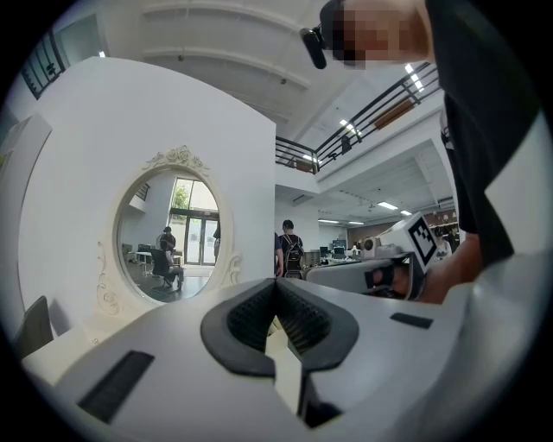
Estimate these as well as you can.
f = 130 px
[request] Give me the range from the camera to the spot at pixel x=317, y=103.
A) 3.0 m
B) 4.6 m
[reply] A
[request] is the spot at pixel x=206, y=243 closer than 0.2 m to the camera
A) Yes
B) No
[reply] B
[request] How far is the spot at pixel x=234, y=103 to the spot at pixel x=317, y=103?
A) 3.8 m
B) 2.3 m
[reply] A
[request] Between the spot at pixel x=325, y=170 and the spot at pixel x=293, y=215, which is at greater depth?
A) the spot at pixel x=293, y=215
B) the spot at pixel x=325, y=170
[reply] A
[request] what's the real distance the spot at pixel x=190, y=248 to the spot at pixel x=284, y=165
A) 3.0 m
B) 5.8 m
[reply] A
